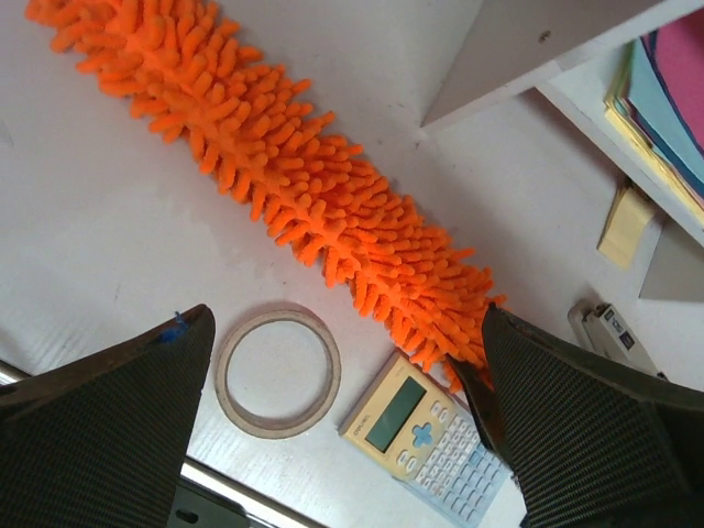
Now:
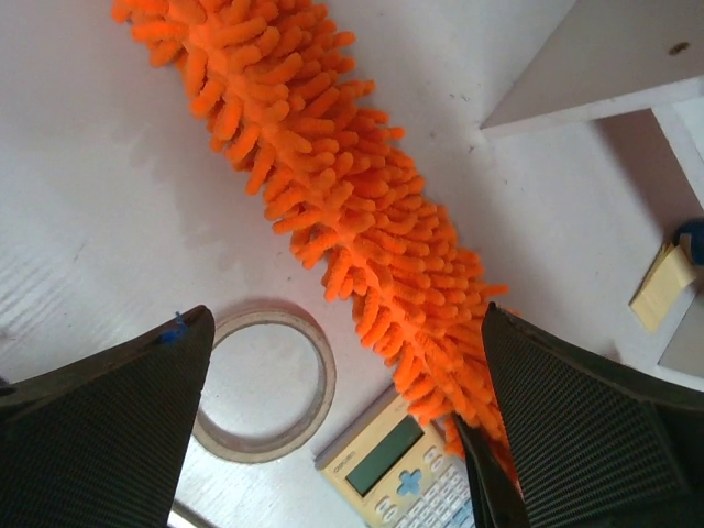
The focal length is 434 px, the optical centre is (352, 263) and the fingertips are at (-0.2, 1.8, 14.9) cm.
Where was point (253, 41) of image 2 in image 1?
[233, 114]
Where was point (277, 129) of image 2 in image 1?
[263, 172]
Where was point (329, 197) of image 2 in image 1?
[311, 212]
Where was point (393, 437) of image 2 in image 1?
[399, 398]
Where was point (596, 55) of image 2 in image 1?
[496, 49]
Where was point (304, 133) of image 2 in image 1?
[282, 171]
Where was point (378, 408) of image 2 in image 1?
[382, 375]
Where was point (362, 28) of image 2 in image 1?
[305, 71]
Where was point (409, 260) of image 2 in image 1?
[382, 246]
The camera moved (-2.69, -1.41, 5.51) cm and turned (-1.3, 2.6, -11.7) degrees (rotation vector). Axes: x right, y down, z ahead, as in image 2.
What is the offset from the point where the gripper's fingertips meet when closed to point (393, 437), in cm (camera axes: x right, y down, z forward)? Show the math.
In image 1: (399, 398)
Lens distortion: small
Corrected for the turn = (399, 398) rotated by (1.3, -2.6, 11.7) degrees = (352, 392)
Disparity in y = 392 - 437 = -45 px
Pixels from centre = 392 - 263 = 129 px
Depth = (focal length · move down - pixels from centre · move ahead) / disparity = (434 · (-1.41) - 129 · 5.51) / (-45) = (-611.94 - 710.79) / (-45) = -1322.73 / (-45) = 29.4 cm
Right of the camera = (x - centre x) · depth / focal length = (393 - 352) · 29.4 / 434 = 2.8 cm
Down from the camera = (y - centre y) · depth / focal length = (437 - 263) · 29.4 / 434 = 11.8 cm
Offset = (right, down, depth) - fingertips = (2.8, 11.8, 29.4) - (-0.2, 1.8, 14.9) = (3.0, 10.0, 14.5) cm
Between the fingers? no
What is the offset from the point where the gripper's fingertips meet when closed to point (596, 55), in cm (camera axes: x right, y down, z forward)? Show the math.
In image 1: (496, 49)
Lens distortion: small
Corrected for the turn = (496, 49) rotated by (1.3, -2.6, 11.7) degrees = (517, 72)
Disparity in x = 517 - 596 = -79 px
Pixels from centre = 517 - 352 = 165 px
Depth = (focal length · move right - pixels from centre · move ahead) / disparity = (434 · (-2.69) - 165 · 5.51) / (-79) = (-1167.46 - 909.15) / (-79) = -2076.61 / (-79) = 26.3 cm
Right of the camera ≈ 15.0 cm
Down from the camera ≈ -12.8 cm
Offset = (right, down, depth) - fingertips = (15.0, -12.8, 26.3) - (-0.2, 1.8, 14.9) = (15.2, -14.6, 11.4) cm
Between the fingers? no
